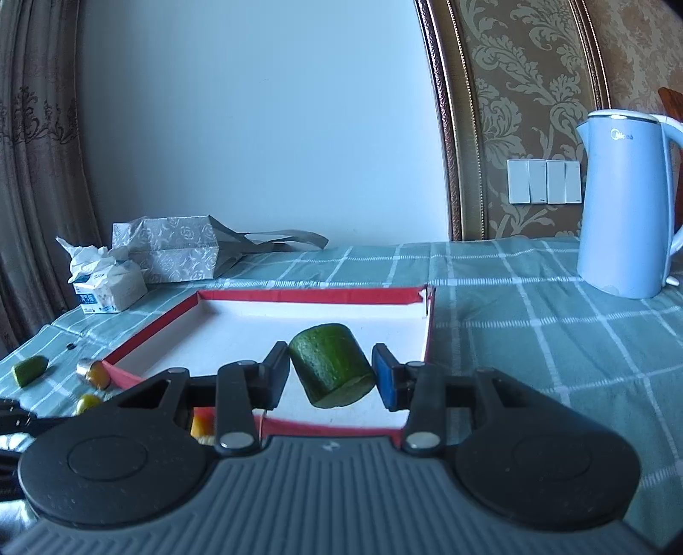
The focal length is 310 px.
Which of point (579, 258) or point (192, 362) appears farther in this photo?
point (579, 258)

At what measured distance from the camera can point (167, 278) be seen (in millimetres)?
564

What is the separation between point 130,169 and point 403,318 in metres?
1.039

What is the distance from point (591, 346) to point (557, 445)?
27.5 cm

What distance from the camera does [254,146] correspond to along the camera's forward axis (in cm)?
76.9

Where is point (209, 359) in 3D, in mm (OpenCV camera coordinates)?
(-129, 95, 318)

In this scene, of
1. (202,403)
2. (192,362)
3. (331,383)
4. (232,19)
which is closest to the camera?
(202,403)

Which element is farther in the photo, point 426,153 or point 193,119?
point 193,119

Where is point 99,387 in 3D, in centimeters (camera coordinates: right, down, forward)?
(-25.8, 12.9, 27.1)

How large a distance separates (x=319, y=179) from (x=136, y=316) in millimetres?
515

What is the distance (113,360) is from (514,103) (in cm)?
77.1

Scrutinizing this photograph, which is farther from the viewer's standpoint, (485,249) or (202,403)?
(485,249)

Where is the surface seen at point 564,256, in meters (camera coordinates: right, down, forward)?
(0.377, -0.025, 0.410)

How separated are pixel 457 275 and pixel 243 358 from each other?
304 millimetres

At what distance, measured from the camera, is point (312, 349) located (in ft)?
0.420

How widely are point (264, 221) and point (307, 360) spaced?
75.3cm

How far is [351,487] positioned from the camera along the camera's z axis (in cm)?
4.4

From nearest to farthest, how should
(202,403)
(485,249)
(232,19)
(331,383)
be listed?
(202,403) < (331,383) < (485,249) < (232,19)

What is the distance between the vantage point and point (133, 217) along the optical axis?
0.975 m

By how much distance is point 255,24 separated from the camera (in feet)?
2.081

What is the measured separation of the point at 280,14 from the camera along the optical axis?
23.93 inches

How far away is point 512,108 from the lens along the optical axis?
1.613 ft

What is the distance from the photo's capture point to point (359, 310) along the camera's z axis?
1.161ft
